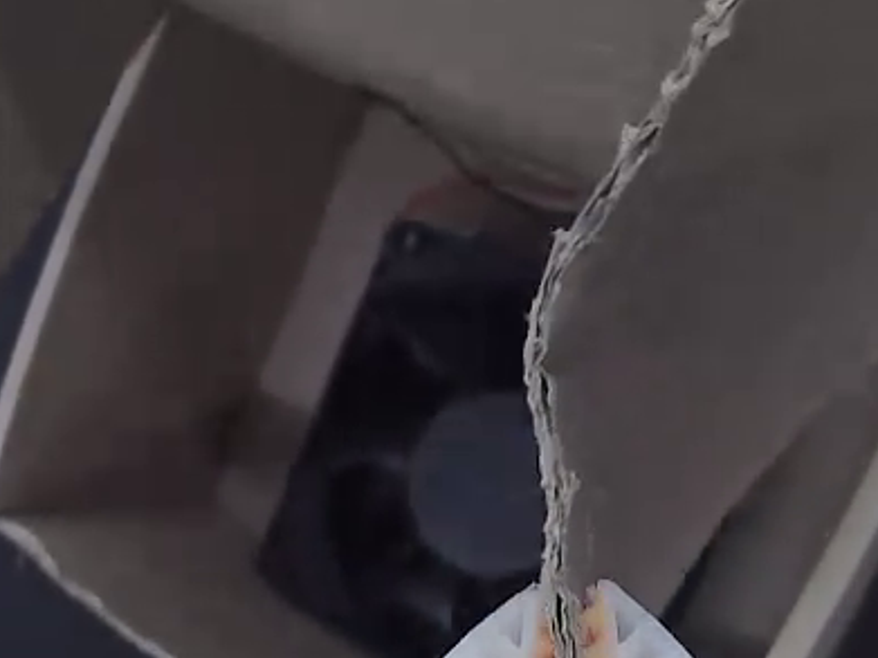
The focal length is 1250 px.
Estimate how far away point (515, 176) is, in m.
0.264
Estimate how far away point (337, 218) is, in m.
0.316
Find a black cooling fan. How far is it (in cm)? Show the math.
Location: (403, 533)
Edges: (364, 643), (521, 256)
Apparent size = √((521 − 364)² + (643 − 256)²) = 418 px
True size ≈ 9.8 cm
Distance = focal length × true size / apparent size = 1250 × 9.8 / 418 = 29.3 cm
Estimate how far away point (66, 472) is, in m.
0.265
